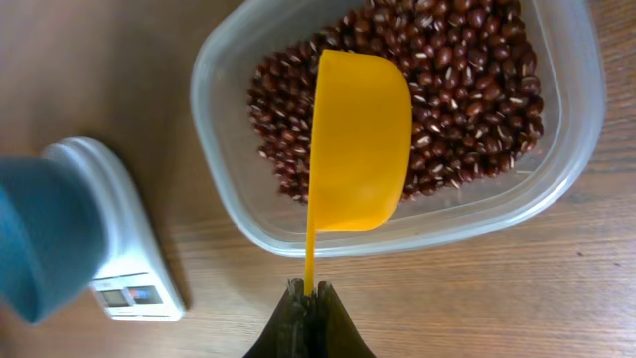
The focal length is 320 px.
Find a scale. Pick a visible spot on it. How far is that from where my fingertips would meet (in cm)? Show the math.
Where the fingertips would meet: at (314, 297), depth ≈ 9.5 cm
Scale: at (135, 292), depth ≈ 35.9 cm
Forward = object depth − fingertip depth = 35.9 − 9.5 = 26.4 cm
Right of the fingertips ≈ -20.1 cm
Down from the fingertips ≈ 9.4 cm
Total distance = √(forward² + right² + down²) = √(26.4² + (-20.1)² + 9.4²) = 34.5 cm
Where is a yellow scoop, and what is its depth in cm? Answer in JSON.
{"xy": [361, 134], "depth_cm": 9.9}
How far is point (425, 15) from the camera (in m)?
0.13
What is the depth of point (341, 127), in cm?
9.8
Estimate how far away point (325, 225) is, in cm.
10.2
